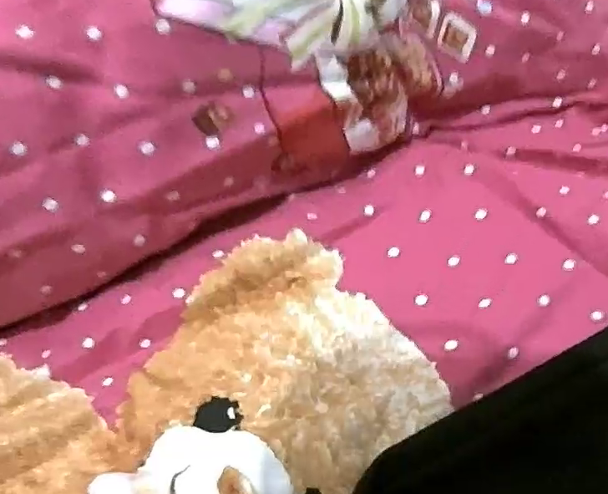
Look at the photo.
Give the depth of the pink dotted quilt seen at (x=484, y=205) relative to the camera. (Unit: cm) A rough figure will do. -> 19 centimeters
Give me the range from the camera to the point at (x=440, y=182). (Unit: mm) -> 196 millimeters
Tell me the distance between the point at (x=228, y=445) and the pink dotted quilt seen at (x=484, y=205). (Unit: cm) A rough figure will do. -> 12 centimeters
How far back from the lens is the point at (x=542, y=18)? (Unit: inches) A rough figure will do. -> 7 inches
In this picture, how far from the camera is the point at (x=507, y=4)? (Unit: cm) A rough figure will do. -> 18 centimeters
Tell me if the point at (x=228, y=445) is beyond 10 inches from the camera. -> No
